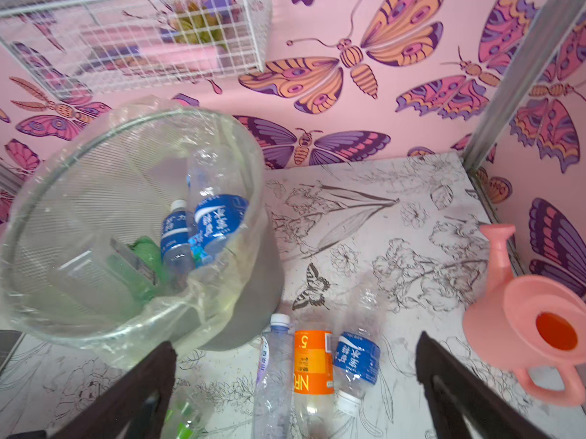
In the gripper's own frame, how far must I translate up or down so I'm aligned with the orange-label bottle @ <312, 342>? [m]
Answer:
Down by 0.229 m
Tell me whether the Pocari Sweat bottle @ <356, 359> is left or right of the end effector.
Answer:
Right
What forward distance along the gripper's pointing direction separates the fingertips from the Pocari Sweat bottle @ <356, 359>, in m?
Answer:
0.163 m
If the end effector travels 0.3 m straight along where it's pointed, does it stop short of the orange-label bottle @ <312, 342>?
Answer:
No
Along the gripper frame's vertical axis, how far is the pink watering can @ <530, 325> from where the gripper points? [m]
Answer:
Down by 0.152 m
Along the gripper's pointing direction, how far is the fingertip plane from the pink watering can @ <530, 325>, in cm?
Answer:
14.7 cm
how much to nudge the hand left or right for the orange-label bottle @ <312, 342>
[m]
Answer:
Right by 0.023 m
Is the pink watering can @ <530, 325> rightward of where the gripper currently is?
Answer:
Yes
